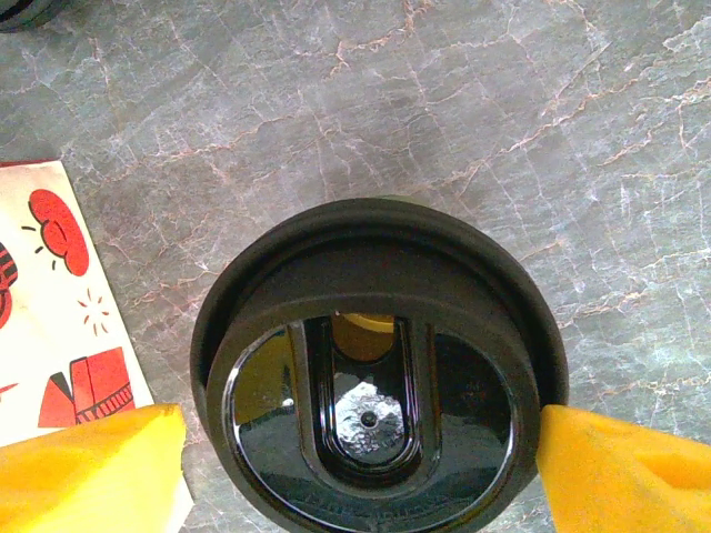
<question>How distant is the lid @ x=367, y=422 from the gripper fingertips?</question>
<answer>approximately 0.6 centimeters</answer>
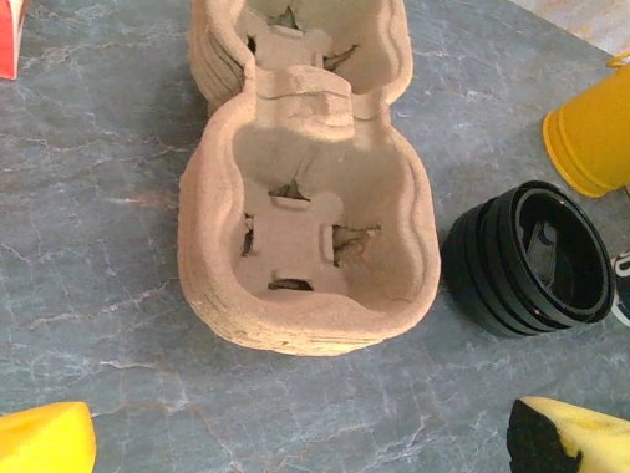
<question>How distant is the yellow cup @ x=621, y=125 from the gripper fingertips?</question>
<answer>approximately 41.8 centimeters</answer>
